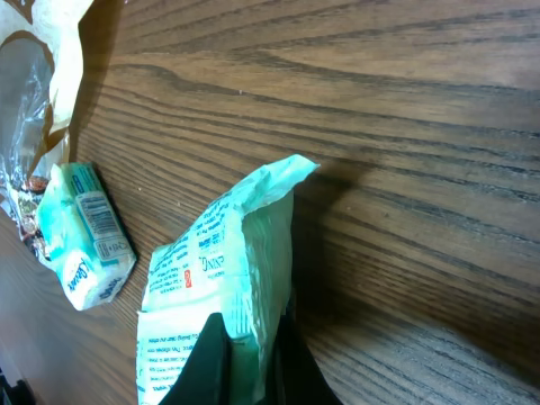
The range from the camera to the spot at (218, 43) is 140 mm.
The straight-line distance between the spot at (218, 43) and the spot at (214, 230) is 82 mm.
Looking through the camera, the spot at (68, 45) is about 190 mm away.
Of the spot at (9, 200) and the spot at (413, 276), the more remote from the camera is the spot at (9, 200).
